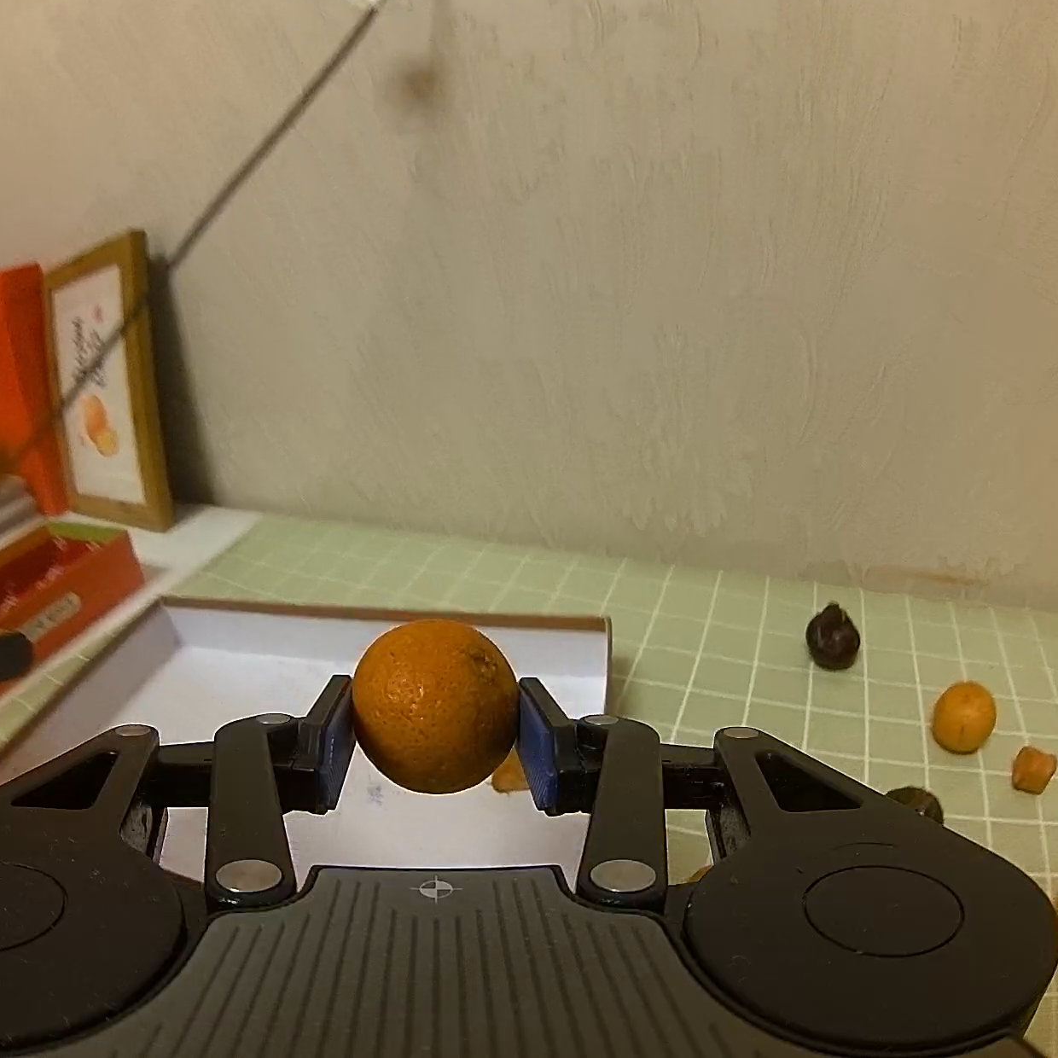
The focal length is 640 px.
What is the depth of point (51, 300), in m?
0.711
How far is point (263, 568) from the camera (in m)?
0.558
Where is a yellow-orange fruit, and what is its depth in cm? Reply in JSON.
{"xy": [965, 709], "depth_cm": 24.2}
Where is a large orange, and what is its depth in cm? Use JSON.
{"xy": [434, 689], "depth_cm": 11.7}
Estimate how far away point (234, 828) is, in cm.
6.6
